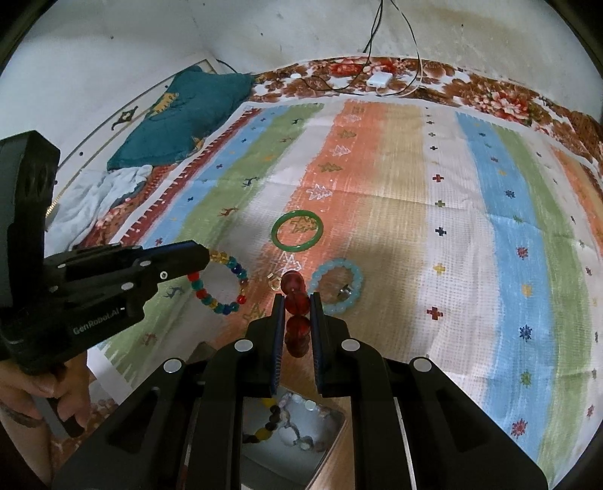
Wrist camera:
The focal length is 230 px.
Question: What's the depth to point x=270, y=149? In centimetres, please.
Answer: About 49 cm.

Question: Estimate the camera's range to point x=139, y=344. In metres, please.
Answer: About 0.25 m.

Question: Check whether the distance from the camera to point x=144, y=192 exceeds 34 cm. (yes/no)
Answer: Yes.

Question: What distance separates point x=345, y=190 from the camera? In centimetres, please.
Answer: About 36 cm.

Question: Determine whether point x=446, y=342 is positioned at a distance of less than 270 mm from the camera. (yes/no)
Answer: Yes.

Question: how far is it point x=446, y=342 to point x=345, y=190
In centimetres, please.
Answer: About 26 cm.

